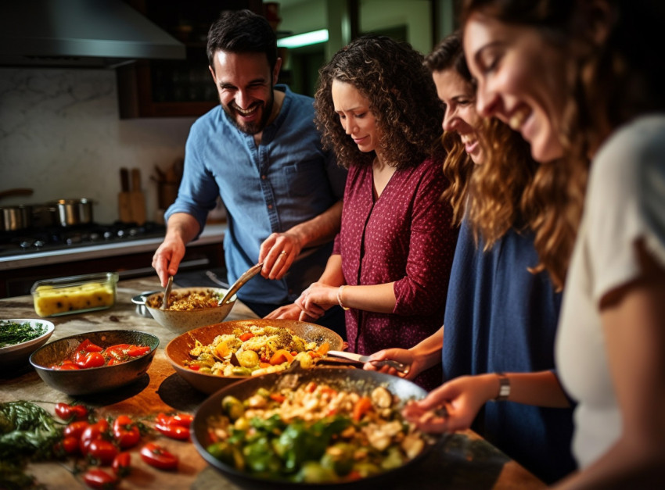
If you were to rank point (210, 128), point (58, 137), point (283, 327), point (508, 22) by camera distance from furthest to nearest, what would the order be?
point (58, 137) > point (210, 128) > point (283, 327) > point (508, 22)

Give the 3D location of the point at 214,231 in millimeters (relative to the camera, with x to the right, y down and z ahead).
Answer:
(-810, -92, 4195)

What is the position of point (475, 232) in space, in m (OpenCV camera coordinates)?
(0.35, -0.03, 1.49)

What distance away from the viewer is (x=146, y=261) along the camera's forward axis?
12.8ft

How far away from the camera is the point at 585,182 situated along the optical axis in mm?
894

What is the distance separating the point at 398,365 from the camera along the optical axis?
1.45m

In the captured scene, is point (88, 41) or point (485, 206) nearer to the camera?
point (485, 206)

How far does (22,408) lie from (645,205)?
1.37 m

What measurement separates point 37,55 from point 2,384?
2442 millimetres

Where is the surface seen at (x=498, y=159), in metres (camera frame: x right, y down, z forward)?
(0.36, -0.19, 1.33)

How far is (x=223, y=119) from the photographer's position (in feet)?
8.87

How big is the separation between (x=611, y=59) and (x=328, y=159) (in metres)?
1.85

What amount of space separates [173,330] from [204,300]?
20 centimetres

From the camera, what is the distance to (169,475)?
1167 mm

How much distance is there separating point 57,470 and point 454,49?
1281mm

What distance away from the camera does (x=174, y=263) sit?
229 cm

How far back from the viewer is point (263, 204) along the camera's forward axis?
264 cm

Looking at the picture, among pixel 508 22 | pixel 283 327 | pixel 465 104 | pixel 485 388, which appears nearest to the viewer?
pixel 508 22

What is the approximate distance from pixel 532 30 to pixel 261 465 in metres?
0.78

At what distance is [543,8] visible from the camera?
810 mm

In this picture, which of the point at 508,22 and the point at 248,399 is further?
the point at 248,399

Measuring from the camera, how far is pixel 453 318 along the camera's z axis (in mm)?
1574

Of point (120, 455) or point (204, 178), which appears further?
point (204, 178)
